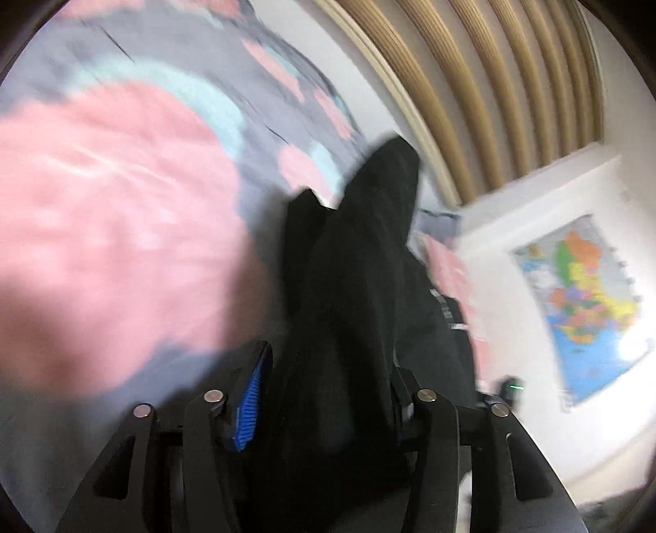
Need depth of pixel <501, 179> from the camera. [metres]
Answer:
Maybe 1.02 m.
Is pixel <385, 78> less than 0.5 m out from the lens?
Answer:
no
Work out how far pixel <421, 114> is from the camera's viewpoint. [metres]
Answer:
Roughly 0.81 m.
From the camera, how far is pixel <369, 333>? [metres]
Answer:
Roughly 0.11 m from the viewpoint.
Tell me how far it is between pixel <326, 339> and pixel <385, 78>. [metres]
Answer:
That's roughly 0.99 m.
